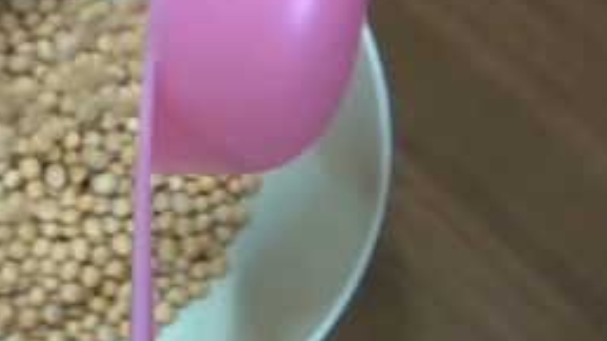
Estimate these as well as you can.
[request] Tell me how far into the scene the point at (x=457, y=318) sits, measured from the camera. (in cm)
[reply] 31.9 cm from the camera.
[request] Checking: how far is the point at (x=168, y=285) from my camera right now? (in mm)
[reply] 238 mm or so.
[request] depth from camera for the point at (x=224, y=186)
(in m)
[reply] It's roughly 0.249 m from the lens.
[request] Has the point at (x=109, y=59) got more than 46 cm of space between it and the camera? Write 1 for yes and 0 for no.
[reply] 0
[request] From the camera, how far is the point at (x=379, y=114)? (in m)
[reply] The camera is 0.209 m from the point at (x=379, y=114).
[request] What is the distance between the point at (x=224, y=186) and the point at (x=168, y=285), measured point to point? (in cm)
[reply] That's roughly 3.7 cm.
